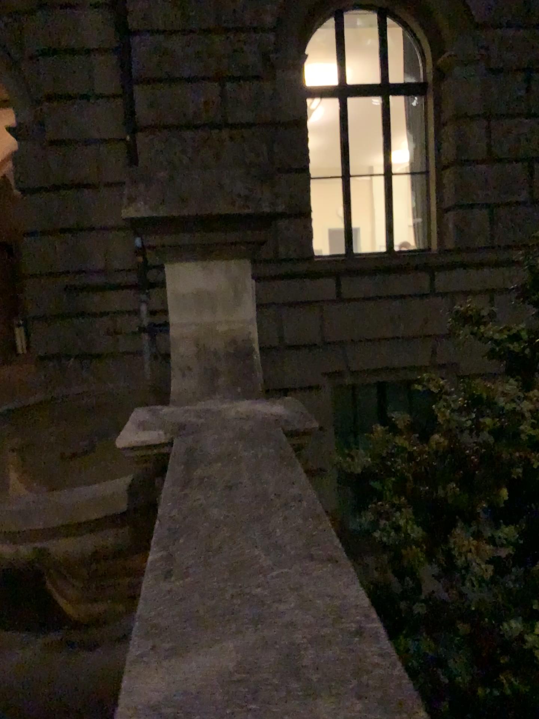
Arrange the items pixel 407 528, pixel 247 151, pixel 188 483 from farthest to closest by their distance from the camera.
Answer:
pixel 247 151 → pixel 407 528 → pixel 188 483

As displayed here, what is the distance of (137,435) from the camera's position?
6.50 feet

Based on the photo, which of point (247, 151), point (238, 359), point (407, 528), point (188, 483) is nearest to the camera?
point (188, 483)

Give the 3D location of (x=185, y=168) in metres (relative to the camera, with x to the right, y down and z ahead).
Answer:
(-0.41, -0.90, 2.96)

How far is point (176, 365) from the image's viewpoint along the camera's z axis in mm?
2709

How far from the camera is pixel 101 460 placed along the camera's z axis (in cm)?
239

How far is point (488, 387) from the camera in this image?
198cm

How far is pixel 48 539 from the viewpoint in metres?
2.28

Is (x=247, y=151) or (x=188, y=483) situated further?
(x=247, y=151)

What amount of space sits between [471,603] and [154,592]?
1390 millimetres

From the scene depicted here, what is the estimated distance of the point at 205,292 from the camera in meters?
2.83

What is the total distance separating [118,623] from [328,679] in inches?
91.6

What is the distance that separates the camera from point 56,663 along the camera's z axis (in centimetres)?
247

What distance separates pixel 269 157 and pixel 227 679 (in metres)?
2.58

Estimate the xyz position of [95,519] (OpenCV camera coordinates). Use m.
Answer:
(-0.65, 0.63, 2.25)

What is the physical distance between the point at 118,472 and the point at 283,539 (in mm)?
1436

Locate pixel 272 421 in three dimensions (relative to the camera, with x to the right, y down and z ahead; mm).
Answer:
(13, 222, 1913)

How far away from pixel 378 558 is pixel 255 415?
104 cm

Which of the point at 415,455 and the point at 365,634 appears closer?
the point at 365,634

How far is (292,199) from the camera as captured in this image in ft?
9.04

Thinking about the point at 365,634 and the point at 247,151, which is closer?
the point at 365,634

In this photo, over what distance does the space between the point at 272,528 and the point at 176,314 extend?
183cm

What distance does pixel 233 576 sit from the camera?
0.95 meters
